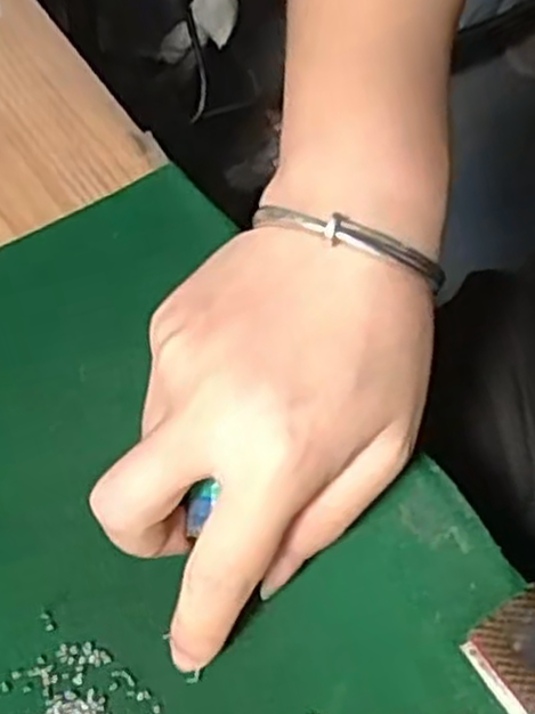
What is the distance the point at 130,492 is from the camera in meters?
0.230

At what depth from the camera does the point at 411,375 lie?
0.243 m

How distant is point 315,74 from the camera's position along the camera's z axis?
0.266m

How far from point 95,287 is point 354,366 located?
4.83 inches

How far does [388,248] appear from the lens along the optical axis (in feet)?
0.779

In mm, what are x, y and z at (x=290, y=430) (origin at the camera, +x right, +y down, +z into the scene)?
(5, 19, 222)

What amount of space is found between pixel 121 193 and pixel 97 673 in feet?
0.580

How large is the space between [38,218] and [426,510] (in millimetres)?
175

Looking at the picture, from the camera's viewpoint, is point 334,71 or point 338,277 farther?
point 334,71

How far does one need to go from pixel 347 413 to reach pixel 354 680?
3.42 inches

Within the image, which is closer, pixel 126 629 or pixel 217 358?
pixel 217 358

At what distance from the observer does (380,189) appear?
241 millimetres

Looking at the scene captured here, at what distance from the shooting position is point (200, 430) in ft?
0.743

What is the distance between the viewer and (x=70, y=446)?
0.285m

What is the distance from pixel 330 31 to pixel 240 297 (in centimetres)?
8.7

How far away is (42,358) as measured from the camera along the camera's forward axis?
29.8 cm

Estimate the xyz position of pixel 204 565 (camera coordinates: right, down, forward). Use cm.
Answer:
(-1.6, 5.5, 22.6)

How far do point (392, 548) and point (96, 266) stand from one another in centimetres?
14.4

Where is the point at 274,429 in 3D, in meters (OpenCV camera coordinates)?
(0.001, 0.019, 0.223)

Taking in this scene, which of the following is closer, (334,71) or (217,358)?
(217,358)

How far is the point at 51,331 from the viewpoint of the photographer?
11.94 inches
